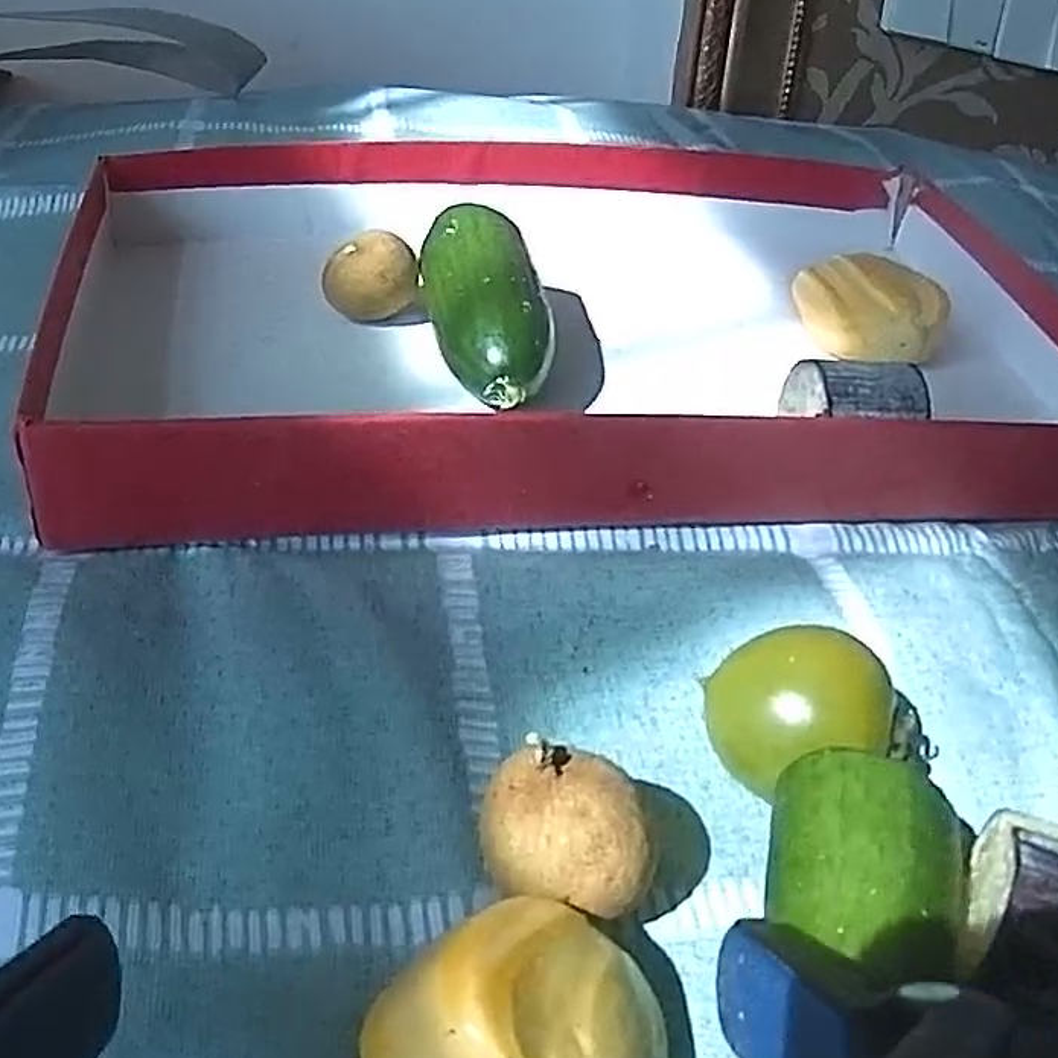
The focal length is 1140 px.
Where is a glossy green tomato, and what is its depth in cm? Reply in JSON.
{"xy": [793, 690], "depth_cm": 19.3}
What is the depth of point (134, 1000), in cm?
17.0
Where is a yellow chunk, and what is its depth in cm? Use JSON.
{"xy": [860, 305], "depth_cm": 33.2}
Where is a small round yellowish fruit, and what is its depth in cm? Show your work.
Location: (556, 821)
Edge pixels: (483, 804), (652, 852)
Size in pixels = sqrt((652 - 483)**2 + (852 - 804)**2) = 176 px
True size ~ 2.8 cm
Depth = focal length * true size / size in pixels = 1140 * 2.8 / 176 = 18.1 cm
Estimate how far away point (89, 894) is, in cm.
18.3
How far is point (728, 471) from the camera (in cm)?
25.6
